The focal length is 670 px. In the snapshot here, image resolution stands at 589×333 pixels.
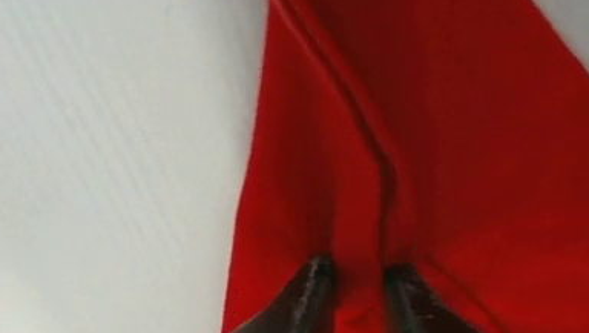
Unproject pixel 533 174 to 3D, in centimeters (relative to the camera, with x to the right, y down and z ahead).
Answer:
(4.7, 0.2, 12.7)

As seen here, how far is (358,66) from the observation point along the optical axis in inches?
5.03

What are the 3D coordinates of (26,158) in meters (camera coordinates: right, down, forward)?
(-0.068, -0.002, 0.179)

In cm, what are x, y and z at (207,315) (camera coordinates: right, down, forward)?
(-2.3, 4.1, 18.5)

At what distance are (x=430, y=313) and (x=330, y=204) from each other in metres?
0.047

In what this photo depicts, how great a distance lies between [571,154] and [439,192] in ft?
0.088

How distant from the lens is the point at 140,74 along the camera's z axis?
153 mm

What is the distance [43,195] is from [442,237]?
0.108m

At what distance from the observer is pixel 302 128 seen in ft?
0.458

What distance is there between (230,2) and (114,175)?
59 millimetres

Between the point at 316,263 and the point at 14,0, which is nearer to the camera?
the point at 316,263

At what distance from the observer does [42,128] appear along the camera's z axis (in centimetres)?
17.2

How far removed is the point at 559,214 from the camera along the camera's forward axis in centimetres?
12.8

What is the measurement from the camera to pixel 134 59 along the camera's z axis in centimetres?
15.2

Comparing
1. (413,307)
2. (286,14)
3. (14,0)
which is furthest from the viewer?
(14,0)

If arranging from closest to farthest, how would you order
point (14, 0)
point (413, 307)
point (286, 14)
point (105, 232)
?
1. point (413, 307)
2. point (286, 14)
3. point (14, 0)
4. point (105, 232)

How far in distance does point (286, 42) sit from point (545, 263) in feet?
0.230

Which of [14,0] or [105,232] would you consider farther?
[105,232]

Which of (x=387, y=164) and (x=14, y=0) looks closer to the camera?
(x=387, y=164)

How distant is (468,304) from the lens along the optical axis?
144mm

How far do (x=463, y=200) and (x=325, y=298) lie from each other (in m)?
0.037

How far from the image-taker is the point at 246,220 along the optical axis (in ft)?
0.520

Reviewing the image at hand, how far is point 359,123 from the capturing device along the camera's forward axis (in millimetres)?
131
